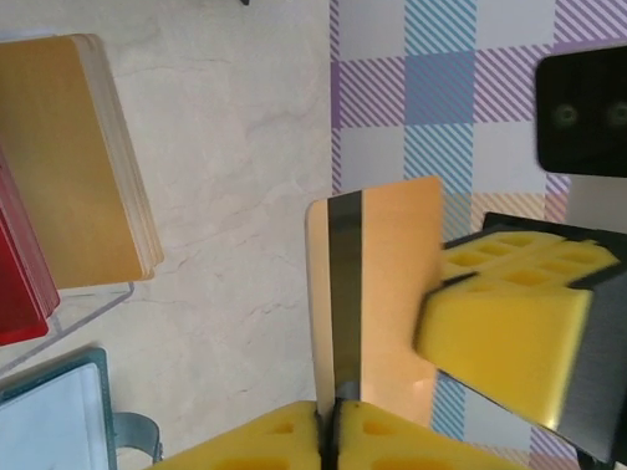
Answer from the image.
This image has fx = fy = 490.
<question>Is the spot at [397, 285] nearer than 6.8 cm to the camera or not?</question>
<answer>no</answer>
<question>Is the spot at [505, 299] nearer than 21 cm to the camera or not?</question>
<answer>yes</answer>
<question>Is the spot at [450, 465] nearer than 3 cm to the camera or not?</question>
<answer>no</answer>
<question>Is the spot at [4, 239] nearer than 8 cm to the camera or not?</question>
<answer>no</answer>
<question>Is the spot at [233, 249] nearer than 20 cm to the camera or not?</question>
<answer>no</answer>
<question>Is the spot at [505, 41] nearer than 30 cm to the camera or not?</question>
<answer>no</answer>
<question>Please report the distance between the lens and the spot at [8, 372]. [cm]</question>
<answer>22.1 cm</answer>
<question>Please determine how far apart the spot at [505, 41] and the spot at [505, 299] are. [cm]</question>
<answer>56.7 cm</answer>
